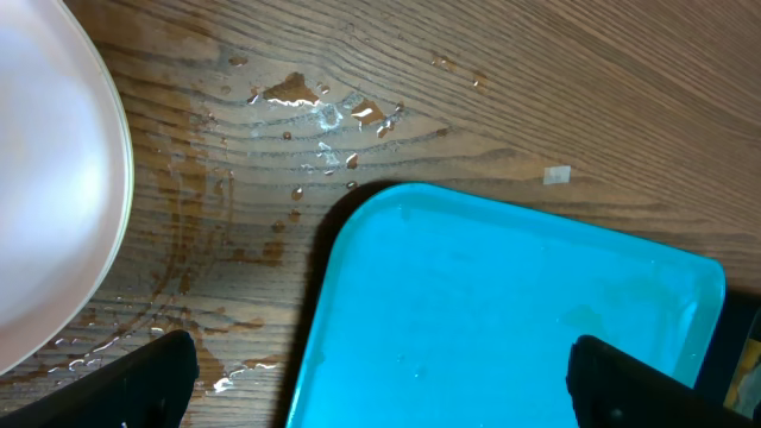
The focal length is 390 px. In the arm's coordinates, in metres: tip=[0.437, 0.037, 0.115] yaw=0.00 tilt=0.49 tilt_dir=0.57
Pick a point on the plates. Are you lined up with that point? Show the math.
Plates: pixel (48, 178)
Going straight down, the gripper lands at: (286, 236)
Error right in the image ≈ -0.095 m
Error up in the image ≈ 0.034 m
Image right, in the arm's axes = (cos(yaw), sin(yaw)) = (cos(0.00), sin(0.00)) = (1.000, 0.000)
Image up, in the arm's axes = (-sin(yaw), cos(yaw)) = (0.000, 1.000)
Move = error right * image right + error up * image up = -0.095 * (1.000, 0.000) + 0.034 * (0.000, 1.000) = (-0.095, 0.034) m
Goal = tip + move = (0.437, 0.037) + (-0.095, 0.034) = (0.342, 0.071) m
Length of the move = sqrt((-0.095)^2 + 0.034^2) = 0.101 m
Lined up (within 0.02 m)? 0.101 >= 0.02, so no
